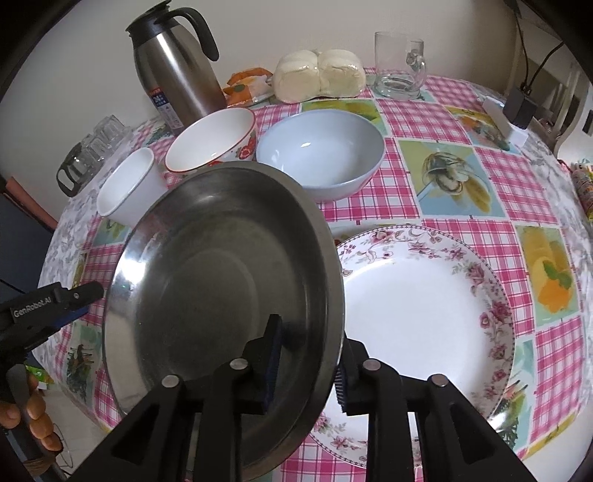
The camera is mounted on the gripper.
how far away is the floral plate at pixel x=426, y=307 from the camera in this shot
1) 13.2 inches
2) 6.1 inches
2
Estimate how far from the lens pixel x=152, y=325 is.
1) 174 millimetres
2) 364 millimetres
1
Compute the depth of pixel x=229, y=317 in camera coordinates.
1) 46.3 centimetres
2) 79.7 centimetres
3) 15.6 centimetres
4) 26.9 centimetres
3
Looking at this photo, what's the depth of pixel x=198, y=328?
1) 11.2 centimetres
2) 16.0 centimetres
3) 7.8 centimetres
2
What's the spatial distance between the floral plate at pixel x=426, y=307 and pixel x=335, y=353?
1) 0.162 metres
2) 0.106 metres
2
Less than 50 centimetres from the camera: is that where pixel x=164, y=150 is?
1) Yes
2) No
1
